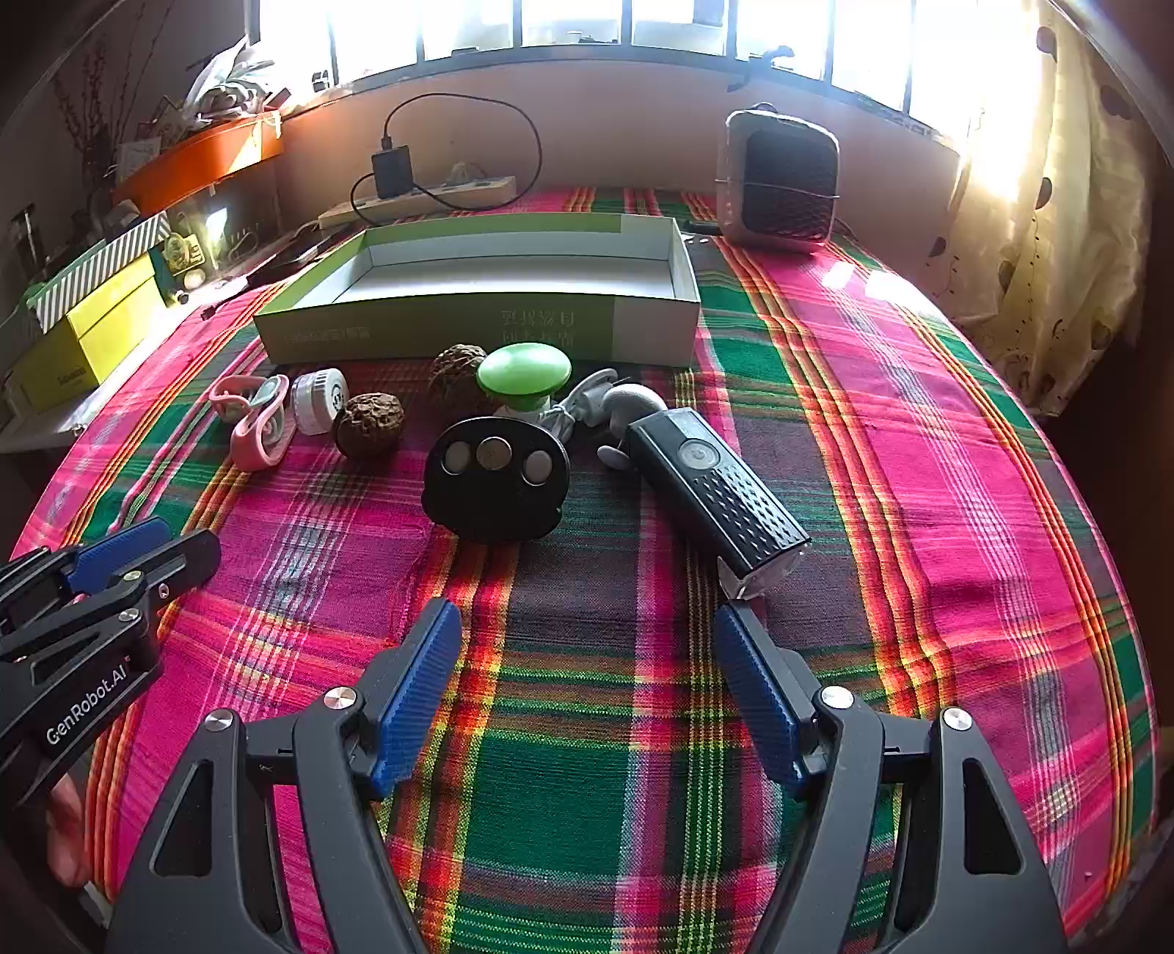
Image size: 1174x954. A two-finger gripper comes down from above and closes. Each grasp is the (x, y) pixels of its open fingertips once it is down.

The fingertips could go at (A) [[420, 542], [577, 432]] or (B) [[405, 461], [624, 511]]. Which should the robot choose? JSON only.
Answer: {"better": "B", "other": "blocked"}

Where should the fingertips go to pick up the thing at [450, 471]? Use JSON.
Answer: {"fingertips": [[398, 475], [621, 508]]}

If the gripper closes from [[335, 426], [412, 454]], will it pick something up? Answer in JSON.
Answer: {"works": false, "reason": "blocked"}

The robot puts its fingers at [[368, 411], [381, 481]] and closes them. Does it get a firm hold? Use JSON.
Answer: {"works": true}

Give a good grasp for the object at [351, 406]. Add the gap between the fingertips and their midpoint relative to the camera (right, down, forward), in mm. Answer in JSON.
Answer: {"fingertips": [[349, 480], [408, 409]], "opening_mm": 43, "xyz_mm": [-80, -20, 164]}

